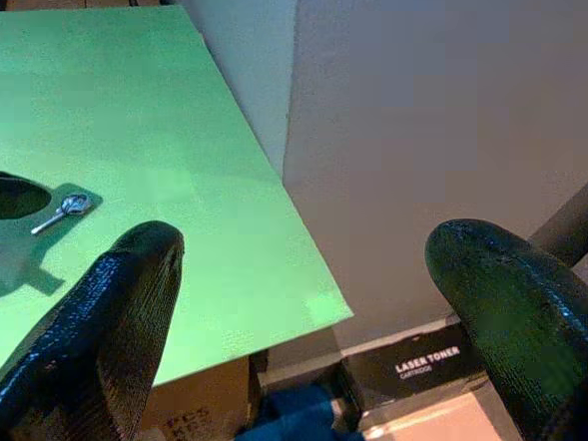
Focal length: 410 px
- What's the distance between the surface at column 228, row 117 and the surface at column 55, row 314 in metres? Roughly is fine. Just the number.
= 0.39
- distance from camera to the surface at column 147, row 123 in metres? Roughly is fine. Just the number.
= 0.40
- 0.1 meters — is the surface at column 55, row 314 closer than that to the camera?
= yep
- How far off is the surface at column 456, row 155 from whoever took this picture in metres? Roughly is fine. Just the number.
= 0.42
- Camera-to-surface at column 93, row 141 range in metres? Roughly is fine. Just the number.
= 0.38
